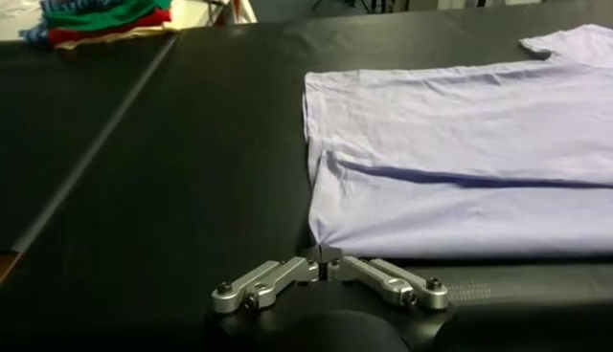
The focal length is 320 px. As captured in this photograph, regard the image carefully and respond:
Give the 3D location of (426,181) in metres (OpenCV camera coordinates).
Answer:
(0.111, 0.004, 0.292)

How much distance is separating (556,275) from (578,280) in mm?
12

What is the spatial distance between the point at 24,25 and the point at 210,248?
2.686ft

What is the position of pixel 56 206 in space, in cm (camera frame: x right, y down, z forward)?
(-24.2, 2.8, 30.2)

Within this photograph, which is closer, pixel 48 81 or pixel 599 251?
pixel 599 251

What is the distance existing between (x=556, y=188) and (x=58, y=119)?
57.8cm

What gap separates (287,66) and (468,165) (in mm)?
305

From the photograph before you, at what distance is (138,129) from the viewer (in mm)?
387

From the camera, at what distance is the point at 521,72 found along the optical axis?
16.62 inches

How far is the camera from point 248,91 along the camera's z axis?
43.8 cm

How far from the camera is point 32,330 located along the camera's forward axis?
216 millimetres

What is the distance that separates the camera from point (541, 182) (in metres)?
0.280

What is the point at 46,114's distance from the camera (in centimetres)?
43.1

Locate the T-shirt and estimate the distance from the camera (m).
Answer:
(460,163), 0.302 m

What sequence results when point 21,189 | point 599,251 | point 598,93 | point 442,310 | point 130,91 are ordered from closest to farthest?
point 442,310 → point 599,251 → point 21,189 → point 598,93 → point 130,91

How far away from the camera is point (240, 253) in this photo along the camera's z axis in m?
0.252

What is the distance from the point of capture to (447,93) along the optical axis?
0.396 m

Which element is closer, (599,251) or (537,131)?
(599,251)
